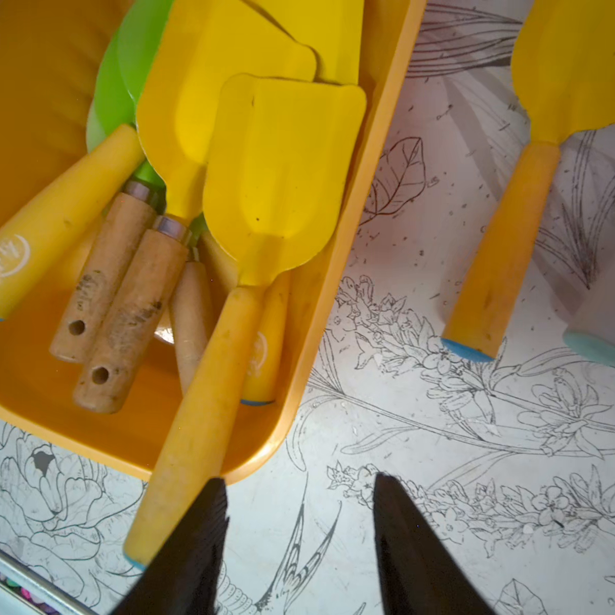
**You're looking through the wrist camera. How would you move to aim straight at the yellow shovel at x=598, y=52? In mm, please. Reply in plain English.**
The sideways and vertical offset from the gripper's axis to the yellow shovel at x=598, y=52 is 142mm to the right and 114mm up.

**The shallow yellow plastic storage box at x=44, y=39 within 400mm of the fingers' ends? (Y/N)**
Y

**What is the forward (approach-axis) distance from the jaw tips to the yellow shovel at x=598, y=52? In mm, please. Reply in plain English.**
Along the gripper's pointing direction, the yellow shovel at x=598, y=52 lies ahead of the fingertips by 138mm.

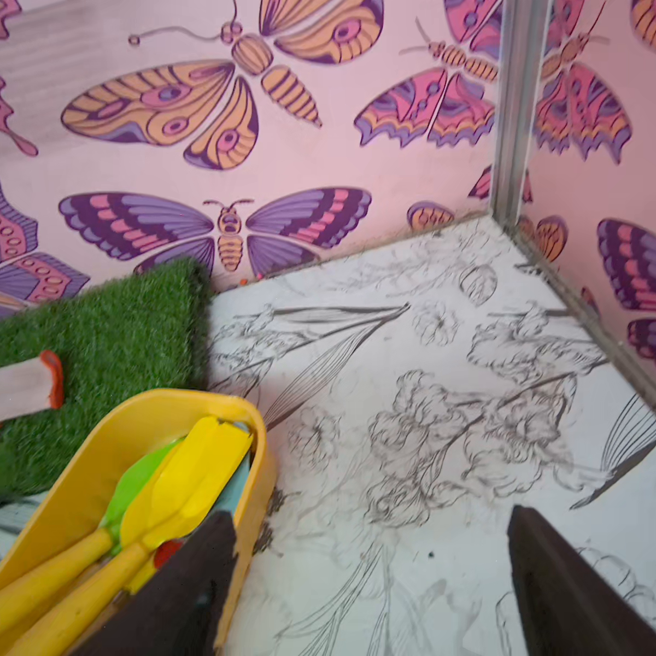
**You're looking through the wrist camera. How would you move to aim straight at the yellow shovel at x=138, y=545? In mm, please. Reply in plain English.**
The sideways and vertical offset from the gripper's axis to the yellow shovel at x=138, y=545 is 171mm to the left and 166mm down.

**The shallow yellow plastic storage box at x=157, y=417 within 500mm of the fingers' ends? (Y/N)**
Y

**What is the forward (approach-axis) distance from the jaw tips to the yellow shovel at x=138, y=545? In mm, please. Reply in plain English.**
Along the gripper's pointing direction, the yellow shovel at x=138, y=545 lies ahead of the fingertips by 107mm.

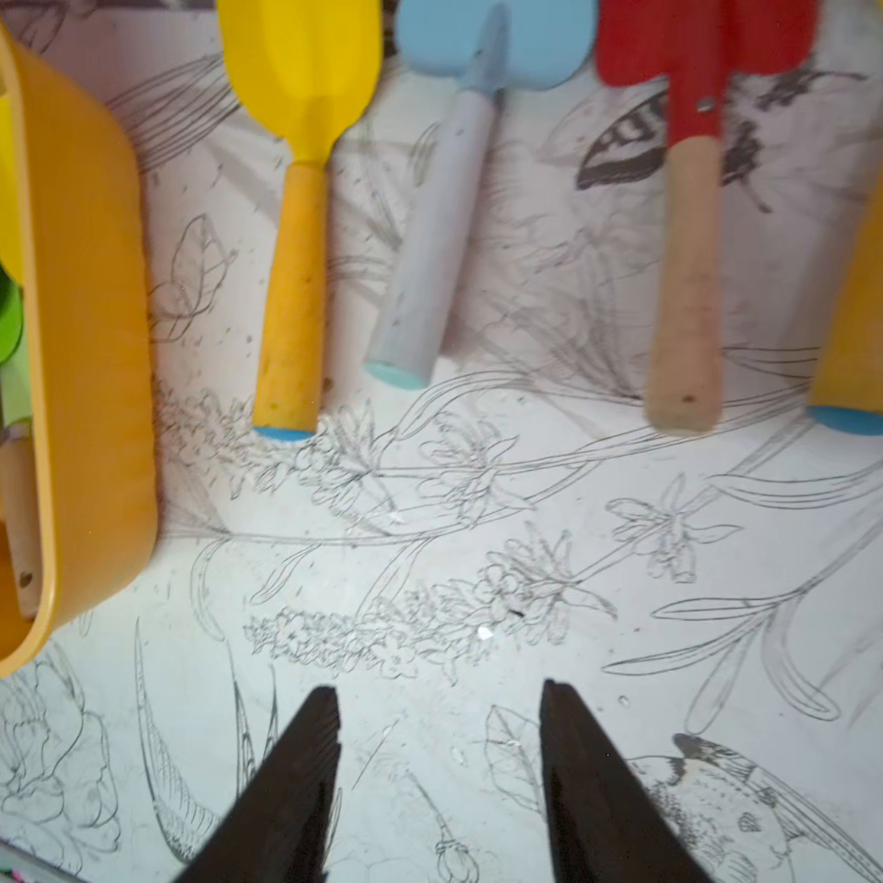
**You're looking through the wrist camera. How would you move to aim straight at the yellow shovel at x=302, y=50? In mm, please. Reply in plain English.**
The sideways and vertical offset from the gripper's axis to the yellow shovel at x=302, y=50 is 59mm to the left and 128mm up.

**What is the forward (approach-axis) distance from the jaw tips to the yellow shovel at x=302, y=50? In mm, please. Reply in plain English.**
Along the gripper's pointing direction, the yellow shovel at x=302, y=50 lies ahead of the fingertips by 184mm.

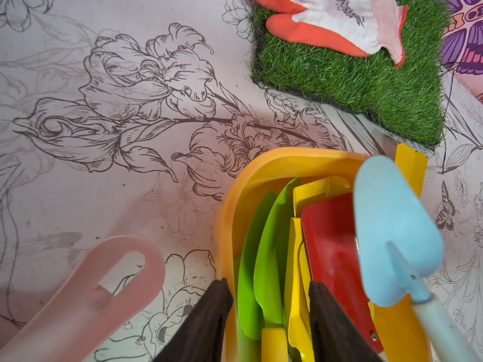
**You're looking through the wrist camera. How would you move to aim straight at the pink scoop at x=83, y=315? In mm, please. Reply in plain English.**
The sideways and vertical offset from the gripper's axis to the pink scoop at x=83, y=315 is 88mm to the left and 9mm down.

